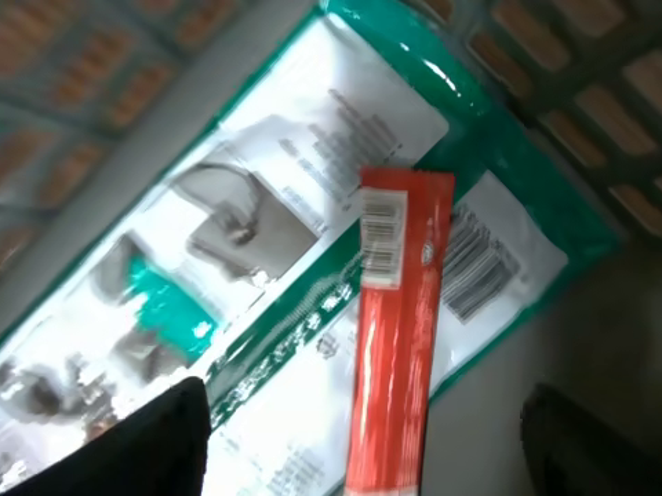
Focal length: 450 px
Operator: how far away is the red stick packet located at (396, 331) from the camera in this shot
Use m. A rough figure will do.
Robot: Roughly 0.16 m
Operator: Distance of the spot at (181, 332) from the lens? Use m. A rough figure will do.
Robot: Roughly 0.17 m
Operator: What's the range from the camera to the spot at (258, 290)? Use m. A rough figure will do.
Robot: Roughly 0.17 m
Operator: how far is it the red stick packet located at (396, 331) to the spot at (599, 208)
Use m. A rough figure will do.
Robot: Roughly 0.09 m
